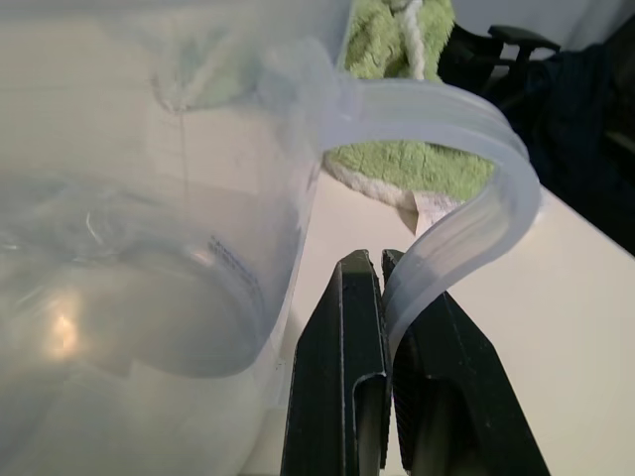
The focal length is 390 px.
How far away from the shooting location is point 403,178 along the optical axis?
0.708ft

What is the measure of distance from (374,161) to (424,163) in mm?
33

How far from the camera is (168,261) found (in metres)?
0.154

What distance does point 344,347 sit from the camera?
6.2cm

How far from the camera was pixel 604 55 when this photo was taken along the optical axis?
804 millimetres

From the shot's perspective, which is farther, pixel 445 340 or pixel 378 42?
pixel 378 42

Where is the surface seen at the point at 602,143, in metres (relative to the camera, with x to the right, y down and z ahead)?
(0.607, -0.199, 0.803)

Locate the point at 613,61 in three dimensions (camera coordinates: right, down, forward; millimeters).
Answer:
(643, -376, 820)

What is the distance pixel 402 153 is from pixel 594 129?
0.803m

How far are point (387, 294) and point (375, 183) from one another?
14.5cm

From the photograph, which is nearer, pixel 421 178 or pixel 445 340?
pixel 445 340

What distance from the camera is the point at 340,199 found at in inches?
8.20

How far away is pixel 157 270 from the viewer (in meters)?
0.153

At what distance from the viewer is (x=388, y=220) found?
0.205 metres

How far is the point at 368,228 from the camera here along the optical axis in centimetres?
19.7

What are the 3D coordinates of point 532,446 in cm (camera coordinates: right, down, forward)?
(3.1, 3.0, 5.5)

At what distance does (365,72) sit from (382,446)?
0.206 m

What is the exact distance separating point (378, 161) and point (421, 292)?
0.155m

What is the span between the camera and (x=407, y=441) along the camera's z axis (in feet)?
0.222

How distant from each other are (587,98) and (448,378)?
3.240ft
